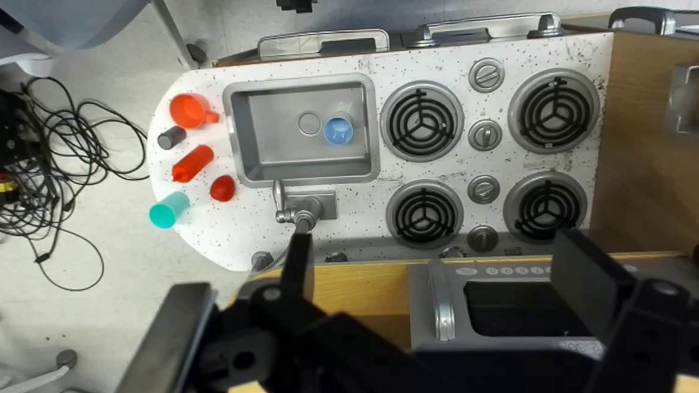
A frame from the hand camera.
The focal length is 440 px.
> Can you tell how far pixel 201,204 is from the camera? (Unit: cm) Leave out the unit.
79.8
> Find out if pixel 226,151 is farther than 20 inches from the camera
yes
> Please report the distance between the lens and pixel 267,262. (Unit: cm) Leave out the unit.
81.5
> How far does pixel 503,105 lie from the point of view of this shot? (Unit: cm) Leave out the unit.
67.9
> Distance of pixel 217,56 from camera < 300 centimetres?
yes
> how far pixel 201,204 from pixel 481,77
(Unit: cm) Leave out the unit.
52.0
